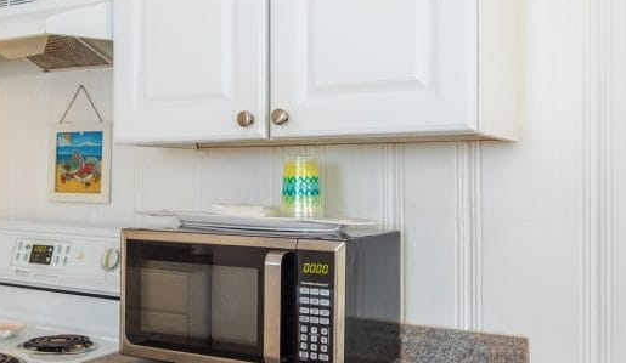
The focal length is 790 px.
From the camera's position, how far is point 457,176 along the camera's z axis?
165cm

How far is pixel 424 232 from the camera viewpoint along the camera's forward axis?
1.68 meters

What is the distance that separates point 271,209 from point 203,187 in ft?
1.05

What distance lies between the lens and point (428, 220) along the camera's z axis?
1.68m

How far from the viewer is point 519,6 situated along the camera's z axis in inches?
63.1

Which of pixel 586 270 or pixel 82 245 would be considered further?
pixel 82 245

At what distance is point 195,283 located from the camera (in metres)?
1.50

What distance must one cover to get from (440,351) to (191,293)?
53 cm

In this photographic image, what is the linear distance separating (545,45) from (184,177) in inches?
35.2

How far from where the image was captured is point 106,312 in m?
1.96

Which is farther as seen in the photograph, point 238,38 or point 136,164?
point 136,164

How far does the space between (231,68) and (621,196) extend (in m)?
0.76

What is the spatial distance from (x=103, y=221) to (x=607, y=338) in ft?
4.22

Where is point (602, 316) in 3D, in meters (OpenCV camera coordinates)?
(0.53, 0.25, 1.53)

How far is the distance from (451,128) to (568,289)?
0.44 m

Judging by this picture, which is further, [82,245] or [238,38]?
[82,245]

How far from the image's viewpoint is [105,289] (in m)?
1.95

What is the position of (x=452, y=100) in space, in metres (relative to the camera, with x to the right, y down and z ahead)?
(0.22, -0.13, 1.34)

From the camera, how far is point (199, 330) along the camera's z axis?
1492mm

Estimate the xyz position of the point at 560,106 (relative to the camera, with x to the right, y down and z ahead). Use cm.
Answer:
(46, -14, 158)

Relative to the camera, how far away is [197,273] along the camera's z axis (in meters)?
1.50
